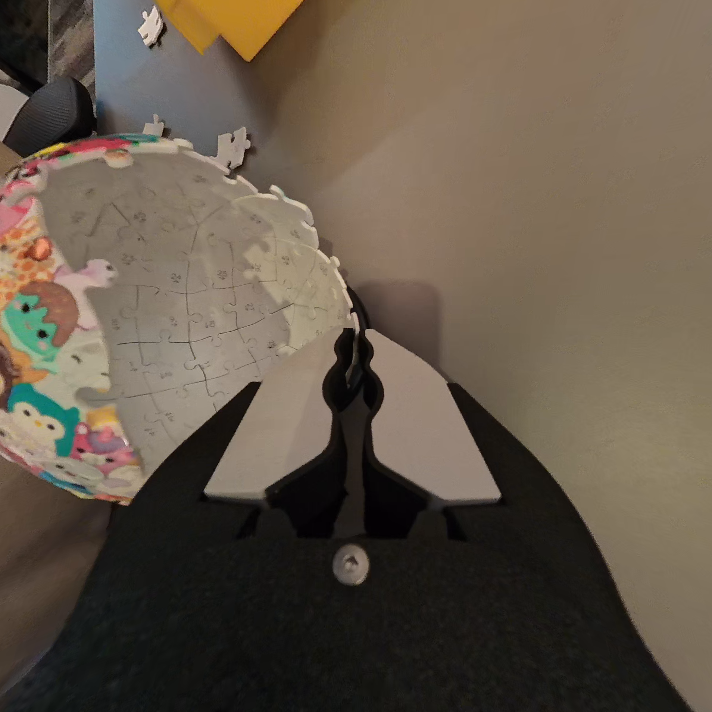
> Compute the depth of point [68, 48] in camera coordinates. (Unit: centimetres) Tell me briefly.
The picture puts point [68, 48] at a depth of 201.8 centimetres.
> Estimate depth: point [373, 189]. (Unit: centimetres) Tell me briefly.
Point [373, 189] sits 17.1 centimetres from the camera.
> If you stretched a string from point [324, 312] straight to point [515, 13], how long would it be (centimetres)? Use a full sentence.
A straight line from point [324, 312] to point [515, 13] would be 16.9 centimetres long.
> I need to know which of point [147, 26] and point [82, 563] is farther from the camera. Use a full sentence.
Looking at point [147, 26] and point [82, 563], the one further back is point [147, 26].
